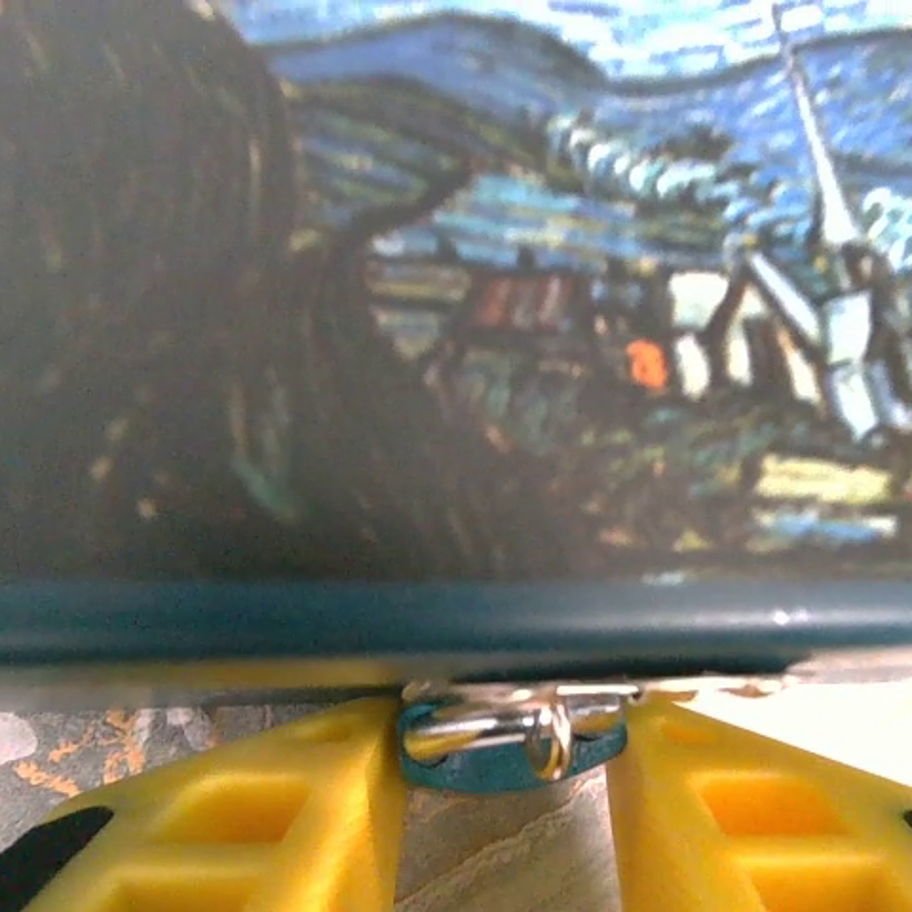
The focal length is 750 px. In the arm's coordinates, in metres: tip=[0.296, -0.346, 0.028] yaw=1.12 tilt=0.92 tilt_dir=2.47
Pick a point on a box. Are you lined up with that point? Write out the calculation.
Box: at (506, 618)
Where the gripper would land, going straight down: (497, 732)
Error right in the picture ≈ -0.011 m
Error up in the picture ≈ 0.005 m
Picture right, in the arm's axes = (cos(yaw), sin(yaw)) = (cos(1.12), sin(1.12)) = (0.436, 0.900)
Picture up, in the arm's axes = (-sin(yaw), cos(yaw)) = (-0.900, 0.436)
Move = error right × picture right + error up × picture up = -0.011 × (0.436, 0.900) + 0.005 × (-0.900, 0.436) = (-0.009, -0.008) m
New position = tip + move = (0.296, -0.346) + (-0.009, -0.008) = (0.287, -0.354) m
Length of the move = √((-0.009)² + (-0.008)²) = 0.012 m
Lined up (within 0.02 m)? 0.012 < 0.02, so yes
